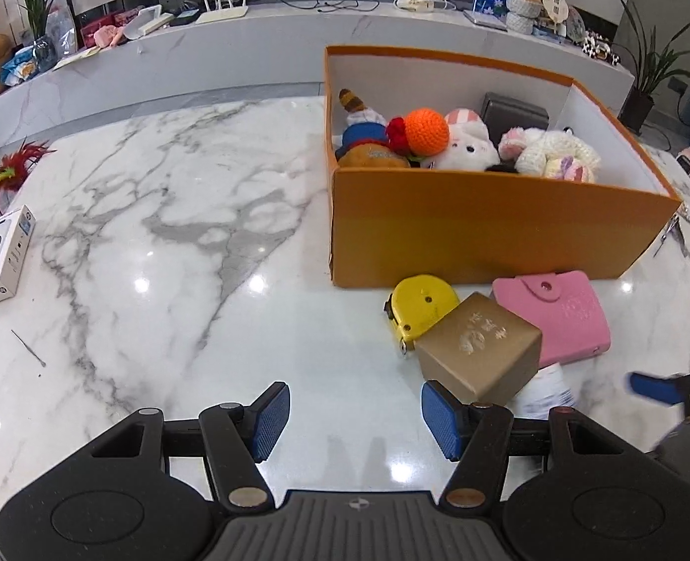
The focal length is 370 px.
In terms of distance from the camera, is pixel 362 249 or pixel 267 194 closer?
pixel 362 249

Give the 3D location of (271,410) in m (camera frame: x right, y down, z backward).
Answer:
(-0.024, 0.041, -0.112)

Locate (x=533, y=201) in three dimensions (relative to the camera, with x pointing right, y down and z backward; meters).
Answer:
(0.119, -0.051, -0.210)

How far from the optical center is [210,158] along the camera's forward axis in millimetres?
380

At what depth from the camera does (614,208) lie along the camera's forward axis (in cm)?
21.5

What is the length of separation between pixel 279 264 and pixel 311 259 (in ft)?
0.084

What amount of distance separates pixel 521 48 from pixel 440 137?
1.305m

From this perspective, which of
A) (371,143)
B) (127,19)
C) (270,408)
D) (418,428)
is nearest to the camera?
(270,408)

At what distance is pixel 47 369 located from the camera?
0.768 ft

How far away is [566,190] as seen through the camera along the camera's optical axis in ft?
0.663

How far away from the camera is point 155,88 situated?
1.232 m

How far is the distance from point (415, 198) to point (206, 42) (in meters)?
1.359

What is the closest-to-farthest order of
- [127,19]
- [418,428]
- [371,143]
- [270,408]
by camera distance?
[270,408] → [418,428] → [371,143] → [127,19]

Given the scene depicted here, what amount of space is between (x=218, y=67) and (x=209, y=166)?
1.143m

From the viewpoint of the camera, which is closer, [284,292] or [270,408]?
[270,408]

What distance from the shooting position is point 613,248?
253 mm

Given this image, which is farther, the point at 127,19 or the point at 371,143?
the point at 127,19

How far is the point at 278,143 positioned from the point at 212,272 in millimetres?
180

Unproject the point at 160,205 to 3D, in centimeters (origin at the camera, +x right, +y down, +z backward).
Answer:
(-18.7, -7.7, -33.8)

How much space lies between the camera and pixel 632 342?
0.834 ft

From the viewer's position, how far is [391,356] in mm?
251

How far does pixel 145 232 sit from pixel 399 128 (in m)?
0.249

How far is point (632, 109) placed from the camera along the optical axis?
1.250m
